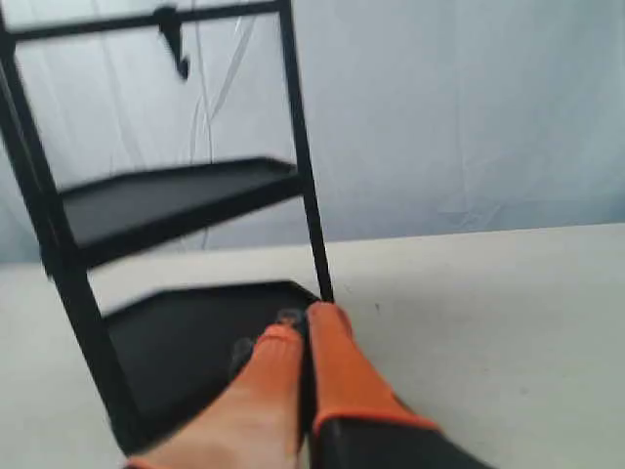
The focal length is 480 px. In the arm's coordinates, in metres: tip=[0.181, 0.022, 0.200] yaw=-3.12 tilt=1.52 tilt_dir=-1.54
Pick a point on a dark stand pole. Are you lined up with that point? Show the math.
Dark stand pole: at (289, 54)
Spot straight below the gripper: below the picture
Offset right in the picture ≈ -0.007 m
Offset up in the picture ≈ 0.336 m
Picture right, in the arm's axes = (cos(yaw), sin(yaw)) = (cos(-3.12), sin(-3.12)) = (-1.000, -0.022)
Picture up, in the arm's axes = (-sin(yaw), cos(yaw)) = (0.022, -1.000)
Move = offset right · picture right + offset up · picture up = -0.007 · (-1.000, -0.022) + 0.336 · (0.022, -1.000) = (0.014, -0.336) m
Goal = tip + move = (0.181, 0.022) + (0.014, -0.336) = (0.195, -0.314) m
Distance to move = √(0.014² + (-0.336)²) = 0.336 m
Lined up (within 0.02 m)? 0.336 ≥ 0.02, so no
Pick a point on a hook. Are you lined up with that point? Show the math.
Hook: at (166, 15)
Spot straight below the gripper: below the picture
Offset right in the picture ≈ -0.085 m
Offset up in the picture ≈ 0.284 m
Picture right, in the arm's axes = (cos(yaw), sin(yaw)) = (cos(-3.12), sin(-3.12)) = (-1.000, -0.022)
Picture up, in the arm's axes = (-sin(yaw), cos(yaw)) = (0.022, -1.000)
Move = offset right · picture right + offset up · picture up = -0.085 · (-1.000, -0.022) + 0.284 · (0.022, -1.000) = (0.091, -0.282) m
Goal = tip + move = (0.181, 0.022) + (0.091, -0.282) = (0.272, -0.260) m
Distance to move = √(0.091² + (-0.282)²) = 0.296 m
Lined up (within 0.02 m)? 0.296 ≥ 0.02, so no
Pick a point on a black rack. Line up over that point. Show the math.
Black rack: at (157, 356)
Spot straight below the gripper: below the picture
Offset right in the picture ≈ -0.215 m
Offset up in the picture ≈ 0.322 m
Picture right, in the arm's axes = (cos(yaw), sin(yaw)) = (cos(-3.12), sin(-3.12)) = (-1.000, -0.022)
Picture up, in the arm's axes = (-sin(yaw), cos(yaw)) = (0.022, -1.000)
Move = offset right · picture right + offset up · picture up = -0.215 · (-1.000, -0.022) + 0.322 · (0.022, -1.000) = (0.222, -0.317) m
Goal = tip + move = (0.181, 0.022) + (0.222, -0.317) = (0.403, -0.295) m
Distance to move = √(0.222² + (-0.317)²) = 0.387 m
Lined up before moving (within 0.02 m)? 0.387 ≥ 0.02, so no
